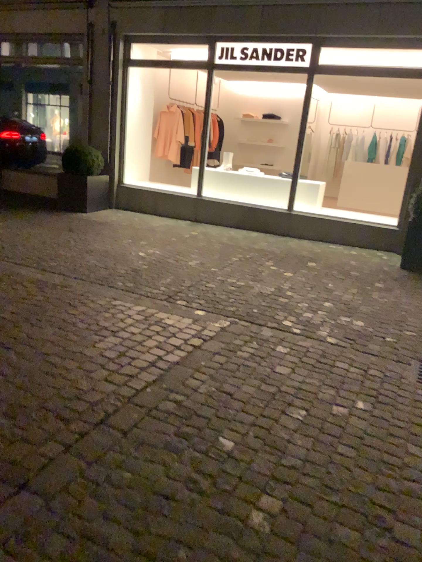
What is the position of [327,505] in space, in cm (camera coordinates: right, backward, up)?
(46, -185, -90)

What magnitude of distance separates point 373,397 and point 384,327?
1.25m

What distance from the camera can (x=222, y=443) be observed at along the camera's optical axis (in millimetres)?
2182

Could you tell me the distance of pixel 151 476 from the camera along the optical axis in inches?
76.1

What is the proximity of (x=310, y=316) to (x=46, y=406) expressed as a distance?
2.32 meters

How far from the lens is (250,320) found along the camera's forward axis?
12.3 ft

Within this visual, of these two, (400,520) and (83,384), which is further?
(83,384)

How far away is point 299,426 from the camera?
2.37 m

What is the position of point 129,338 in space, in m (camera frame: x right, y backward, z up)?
(-0.55, -3.21, -0.43)

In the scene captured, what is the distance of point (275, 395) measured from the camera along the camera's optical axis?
8.70ft

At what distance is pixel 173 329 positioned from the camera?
11.3 feet

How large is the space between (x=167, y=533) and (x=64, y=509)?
39 centimetres

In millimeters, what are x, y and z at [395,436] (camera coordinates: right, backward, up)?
(928, -2352, -812)

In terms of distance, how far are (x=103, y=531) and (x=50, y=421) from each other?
73 centimetres

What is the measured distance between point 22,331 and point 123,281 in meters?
1.38

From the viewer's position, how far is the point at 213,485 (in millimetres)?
1914

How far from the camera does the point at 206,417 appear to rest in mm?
2383

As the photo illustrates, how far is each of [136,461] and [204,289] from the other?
97.6 inches

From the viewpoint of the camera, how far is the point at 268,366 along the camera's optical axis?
300 centimetres
